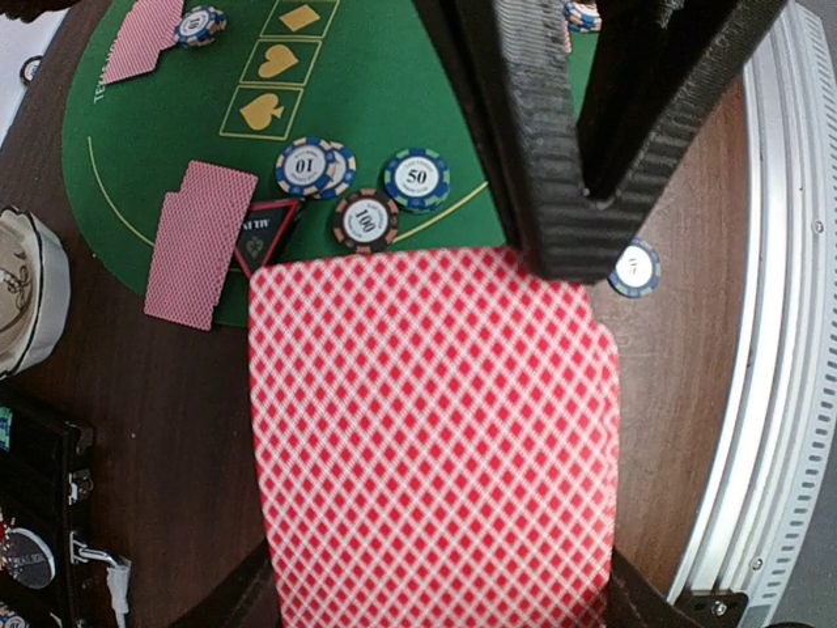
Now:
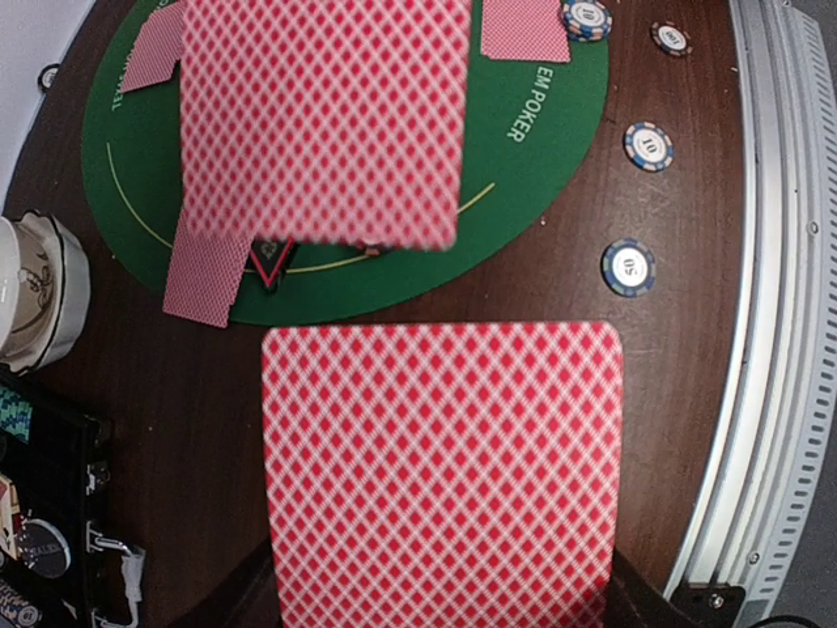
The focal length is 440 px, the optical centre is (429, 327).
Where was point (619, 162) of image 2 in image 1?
hidden
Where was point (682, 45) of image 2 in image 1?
hidden
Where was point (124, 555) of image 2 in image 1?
[110, 566]
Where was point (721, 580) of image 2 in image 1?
[724, 586]
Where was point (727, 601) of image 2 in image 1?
[730, 608]
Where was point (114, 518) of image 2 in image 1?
[98, 528]
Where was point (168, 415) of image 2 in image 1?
[151, 421]
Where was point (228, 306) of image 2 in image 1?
[211, 308]
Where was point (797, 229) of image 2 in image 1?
[802, 228]
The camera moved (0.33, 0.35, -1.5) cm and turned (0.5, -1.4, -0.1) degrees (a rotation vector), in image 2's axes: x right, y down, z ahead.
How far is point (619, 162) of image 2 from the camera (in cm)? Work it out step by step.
In image 1: hidden, so can't triangulate
Depth by eye ≈ 28.1 cm
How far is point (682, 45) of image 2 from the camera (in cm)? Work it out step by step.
In image 1: hidden, so can't triangulate
Depth by eye ≈ 28.1 cm
